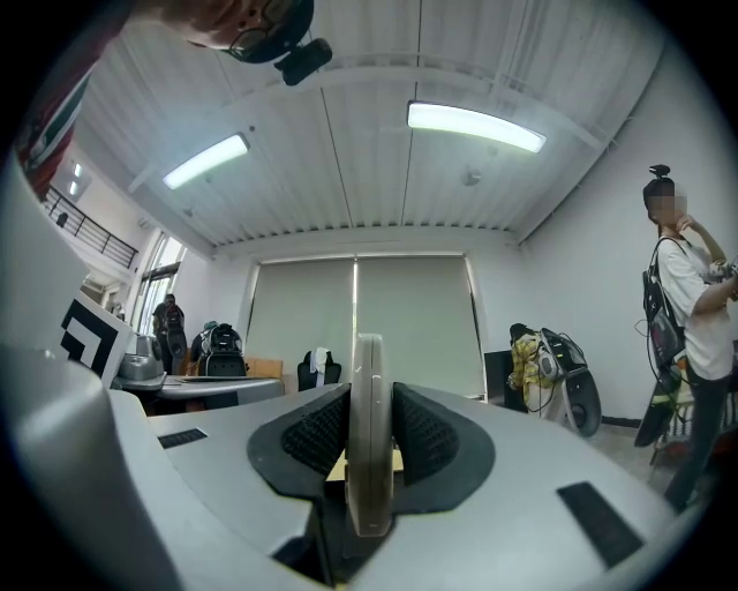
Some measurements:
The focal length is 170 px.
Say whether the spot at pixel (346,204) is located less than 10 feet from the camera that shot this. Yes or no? yes
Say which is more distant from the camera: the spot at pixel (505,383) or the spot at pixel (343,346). the spot at pixel (343,346)
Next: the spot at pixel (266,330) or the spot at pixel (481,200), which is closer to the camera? the spot at pixel (481,200)
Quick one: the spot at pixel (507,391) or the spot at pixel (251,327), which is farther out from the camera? the spot at pixel (251,327)
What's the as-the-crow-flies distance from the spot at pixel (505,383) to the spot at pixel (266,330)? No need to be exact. 12 feet
